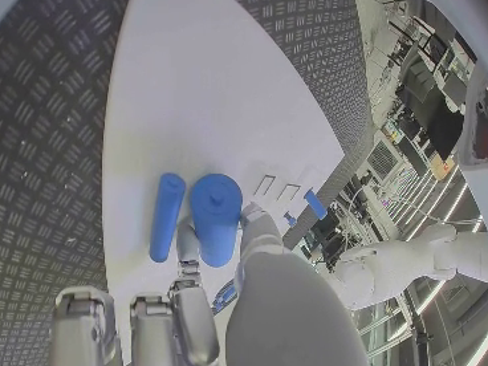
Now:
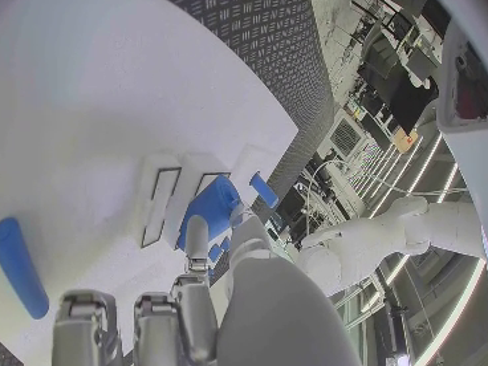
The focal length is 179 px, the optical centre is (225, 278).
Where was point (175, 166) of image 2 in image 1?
[272, 174]
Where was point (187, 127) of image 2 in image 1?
[279, 147]
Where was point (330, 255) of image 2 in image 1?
[366, 270]
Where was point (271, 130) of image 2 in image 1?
[325, 154]
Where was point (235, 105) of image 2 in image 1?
[308, 135]
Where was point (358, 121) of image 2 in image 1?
[395, 144]
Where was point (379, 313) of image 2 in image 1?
[406, 342]
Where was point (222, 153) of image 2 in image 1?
[293, 169]
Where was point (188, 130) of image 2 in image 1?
[280, 149]
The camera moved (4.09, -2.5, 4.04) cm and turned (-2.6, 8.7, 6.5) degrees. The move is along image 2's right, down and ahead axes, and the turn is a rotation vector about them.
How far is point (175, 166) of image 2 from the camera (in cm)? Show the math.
Same point in image 1: (272, 174)
Lens distortion: too large to triangulate
Estimated depth ≈ 10.0 cm
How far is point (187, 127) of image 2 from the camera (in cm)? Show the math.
Same point in image 1: (279, 147)
Lens distortion: too large to triangulate
Estimated depth ≈ 9.9 cm
